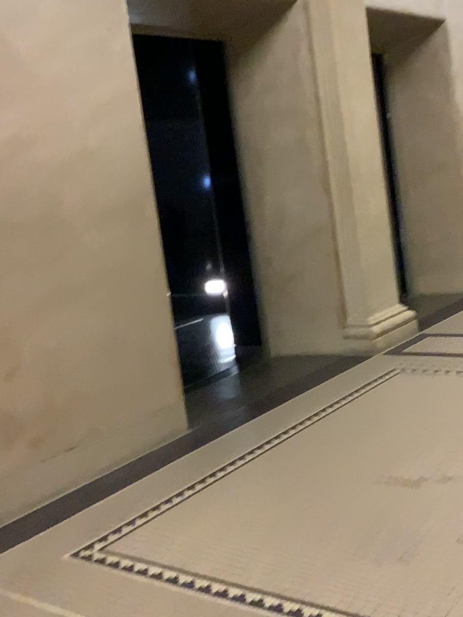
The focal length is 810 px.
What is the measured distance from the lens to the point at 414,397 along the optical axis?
4799 millimetres

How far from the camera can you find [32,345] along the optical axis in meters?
4.03

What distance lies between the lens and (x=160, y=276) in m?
4.73

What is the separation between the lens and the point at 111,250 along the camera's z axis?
443 cm

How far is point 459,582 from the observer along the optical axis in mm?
2729

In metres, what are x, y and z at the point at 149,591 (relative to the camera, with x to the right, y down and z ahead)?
(-0.29, 1.01, 2.99)

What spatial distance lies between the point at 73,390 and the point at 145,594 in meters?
1.49

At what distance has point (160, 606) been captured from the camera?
113 inches

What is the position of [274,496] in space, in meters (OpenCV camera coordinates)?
(0.19, 0.84, 3.71)

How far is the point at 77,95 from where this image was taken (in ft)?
13.9

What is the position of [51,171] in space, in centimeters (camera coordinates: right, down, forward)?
(-92, -70, 410)

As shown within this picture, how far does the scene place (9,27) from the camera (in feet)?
12.8

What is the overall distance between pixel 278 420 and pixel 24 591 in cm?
196

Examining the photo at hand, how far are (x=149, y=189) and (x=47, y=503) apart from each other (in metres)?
1.88

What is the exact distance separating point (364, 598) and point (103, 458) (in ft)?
6.59

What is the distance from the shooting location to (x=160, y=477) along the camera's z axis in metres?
4.13
